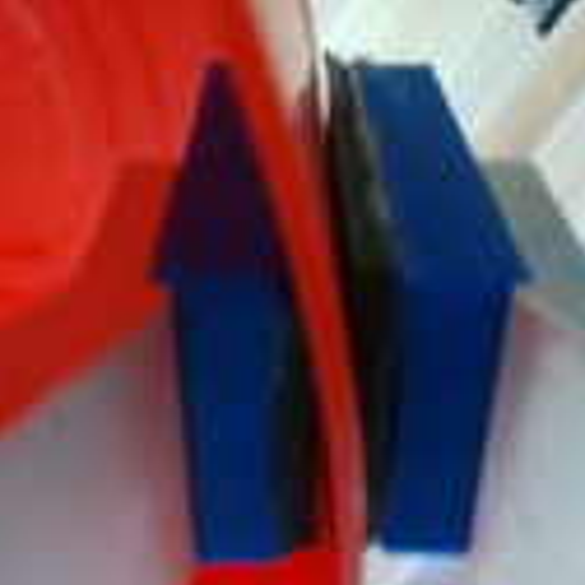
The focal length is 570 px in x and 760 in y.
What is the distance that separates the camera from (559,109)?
346 mm

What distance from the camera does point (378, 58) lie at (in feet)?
1.02

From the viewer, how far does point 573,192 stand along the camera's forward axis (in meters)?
0.37

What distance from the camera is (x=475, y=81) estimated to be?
32.8 cm

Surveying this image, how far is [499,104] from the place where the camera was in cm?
33.7

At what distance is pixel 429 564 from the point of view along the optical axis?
0.47 m

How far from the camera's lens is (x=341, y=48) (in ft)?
1.01

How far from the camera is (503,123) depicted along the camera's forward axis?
342 mm

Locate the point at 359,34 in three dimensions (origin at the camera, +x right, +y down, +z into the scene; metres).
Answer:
(0.036, -0.102, 0.305)

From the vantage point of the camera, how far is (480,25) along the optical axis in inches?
12.47
